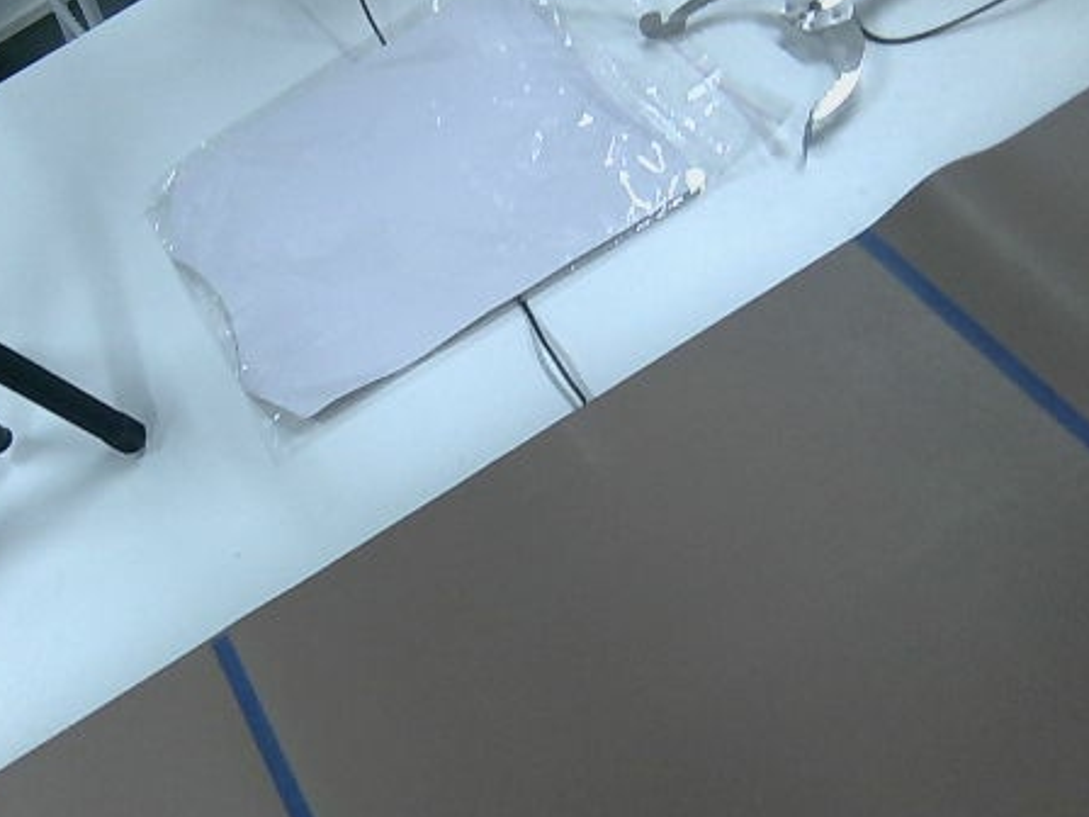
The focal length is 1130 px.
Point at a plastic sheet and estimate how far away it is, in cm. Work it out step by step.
Pixel: (448, 166)
Edge pixels: (225, 315), (646, 43)
Size in the image = sqrt((646 - 225)^2 + (315 - 43)^2) = 501 px
Real size ≈ 37.9 cm
Depth = focal length * real size / size in the image = 1130 * 37.9 / 501 = 85.5 cm
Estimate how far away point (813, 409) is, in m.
0.564
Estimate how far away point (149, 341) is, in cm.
83.5
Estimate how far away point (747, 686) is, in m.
0.507
